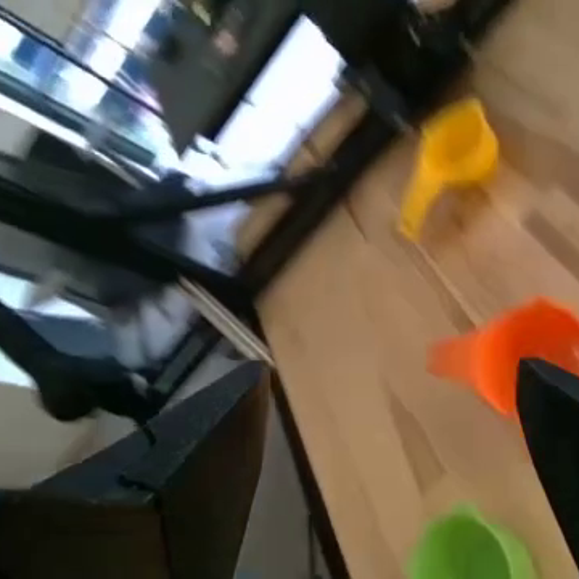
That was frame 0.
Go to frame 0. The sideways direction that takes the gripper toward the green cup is right.
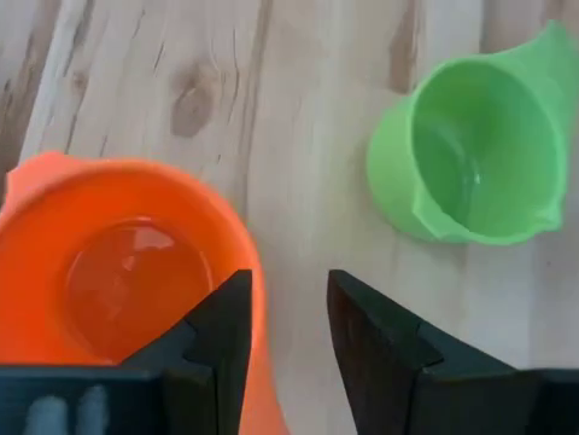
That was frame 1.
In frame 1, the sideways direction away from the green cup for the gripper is left.
